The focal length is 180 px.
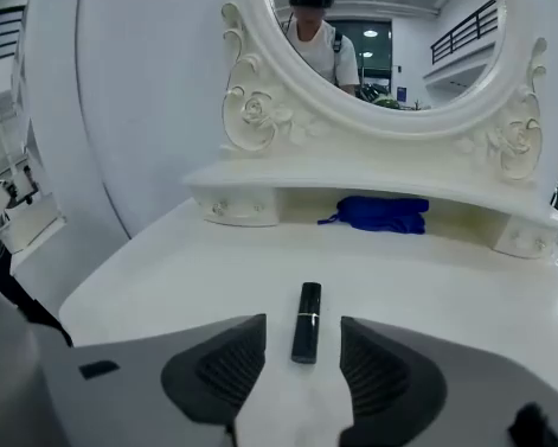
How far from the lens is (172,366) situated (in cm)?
4.5

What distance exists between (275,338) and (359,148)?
0.32m

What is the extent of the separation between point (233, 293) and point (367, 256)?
0.589 ft

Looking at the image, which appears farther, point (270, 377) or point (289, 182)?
point (289, 182)

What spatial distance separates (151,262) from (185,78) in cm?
40.2

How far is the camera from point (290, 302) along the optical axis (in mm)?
181

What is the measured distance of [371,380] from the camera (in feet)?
0.19

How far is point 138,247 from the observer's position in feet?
1.01

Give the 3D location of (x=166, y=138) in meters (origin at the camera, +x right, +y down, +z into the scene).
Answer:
(-0.313, -0.233, 0.435)

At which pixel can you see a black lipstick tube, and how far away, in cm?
(308, 307), 15.1 cm

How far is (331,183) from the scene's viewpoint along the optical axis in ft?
0.75

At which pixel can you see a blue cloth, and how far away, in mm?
[379, 214], 272 mm

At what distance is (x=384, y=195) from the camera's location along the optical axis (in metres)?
0.29

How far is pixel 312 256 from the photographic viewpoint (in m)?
0.24

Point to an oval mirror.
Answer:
(384, 14)

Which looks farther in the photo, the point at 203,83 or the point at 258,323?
the point at 203,83

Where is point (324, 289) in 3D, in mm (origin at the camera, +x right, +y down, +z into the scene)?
(50, 75, 189)

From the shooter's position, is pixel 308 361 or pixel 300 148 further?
pixel 300 148

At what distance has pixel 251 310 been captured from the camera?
0.18 m

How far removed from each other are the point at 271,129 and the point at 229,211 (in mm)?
176
